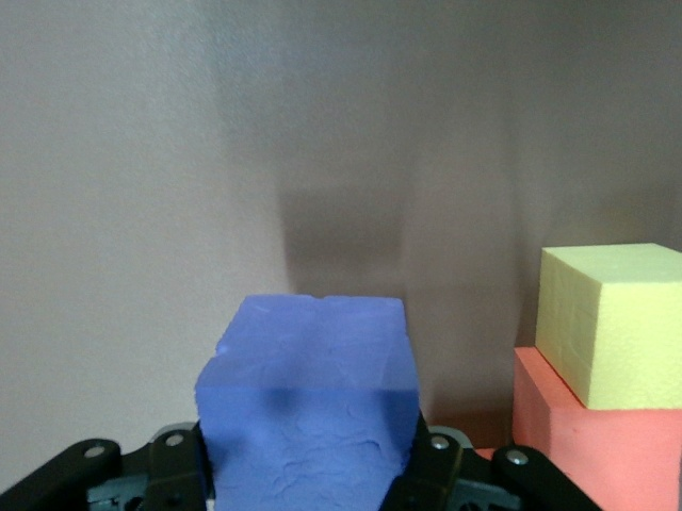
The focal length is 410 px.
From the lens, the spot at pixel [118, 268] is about 215 mm away.
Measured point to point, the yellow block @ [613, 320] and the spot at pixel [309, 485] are 140 mm apart.
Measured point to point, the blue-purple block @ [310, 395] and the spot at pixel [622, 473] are 180 mm apart.
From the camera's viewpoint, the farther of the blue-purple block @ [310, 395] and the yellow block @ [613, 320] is the yellow block.
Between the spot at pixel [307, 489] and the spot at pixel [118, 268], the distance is 159 mm.
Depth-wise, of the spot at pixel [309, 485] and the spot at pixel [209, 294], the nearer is the spot at pixel [309, 485].
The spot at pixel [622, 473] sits 195 mm from the camera.
